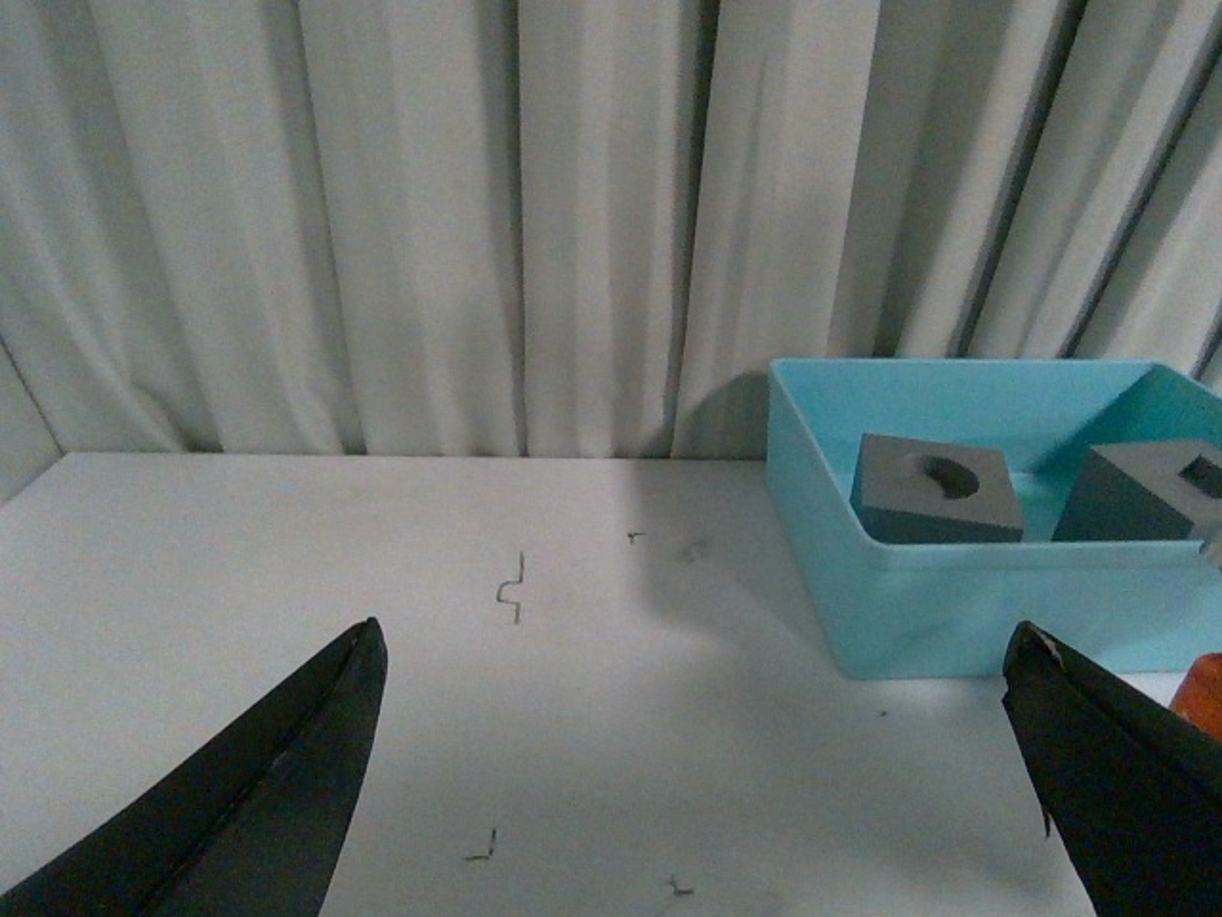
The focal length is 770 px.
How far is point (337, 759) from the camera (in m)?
0.086
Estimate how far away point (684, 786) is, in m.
0.378
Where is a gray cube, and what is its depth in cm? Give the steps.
Pixel: (923, 491)
Endpoints: (854, 485), (1020, 506)
Size in pixels = √((1020 − 854)² + (506 − 485)²) = 167 px
True size ≈ 9.5 cm
Depth = focal length × true size ÷ size in pixels = 770 × 9.5 ÷ 167 = 43.8 cm
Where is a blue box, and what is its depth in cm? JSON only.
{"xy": [905, 610], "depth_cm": 39.8}
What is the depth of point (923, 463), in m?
0.485
